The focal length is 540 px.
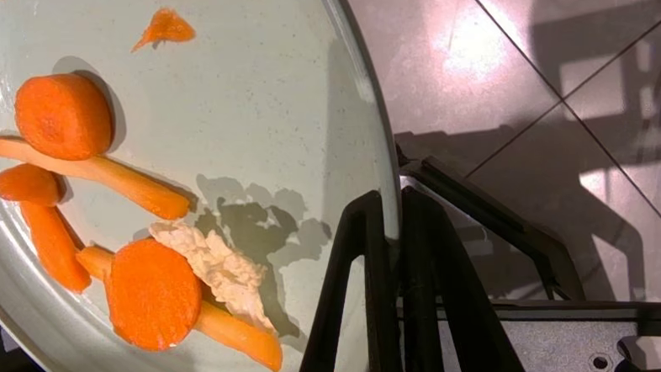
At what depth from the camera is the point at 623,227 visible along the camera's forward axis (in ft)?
2.150

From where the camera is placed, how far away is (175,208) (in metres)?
0.177

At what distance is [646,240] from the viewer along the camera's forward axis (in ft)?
2.127

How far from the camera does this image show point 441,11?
682 mm

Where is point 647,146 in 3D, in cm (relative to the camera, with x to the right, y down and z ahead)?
(36.8, -4.6, 62.0)

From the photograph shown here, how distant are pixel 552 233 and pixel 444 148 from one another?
17.8 centimetres

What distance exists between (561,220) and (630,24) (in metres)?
0.240

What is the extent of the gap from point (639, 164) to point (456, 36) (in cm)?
26.7

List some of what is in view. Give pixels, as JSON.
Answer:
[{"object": "dish", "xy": [280, 93]}, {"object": "scraps", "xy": [144, 290]}]

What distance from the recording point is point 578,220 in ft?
2.221

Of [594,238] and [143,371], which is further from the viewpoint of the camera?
[594,238]

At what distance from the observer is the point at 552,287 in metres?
0.511

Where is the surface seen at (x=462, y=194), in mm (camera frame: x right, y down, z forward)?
(125, 9, 514)

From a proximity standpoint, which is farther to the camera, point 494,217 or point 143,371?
point 494,217

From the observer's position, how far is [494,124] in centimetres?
68.5

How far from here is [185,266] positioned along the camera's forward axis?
7.02 inches

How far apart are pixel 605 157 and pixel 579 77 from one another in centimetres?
10.1
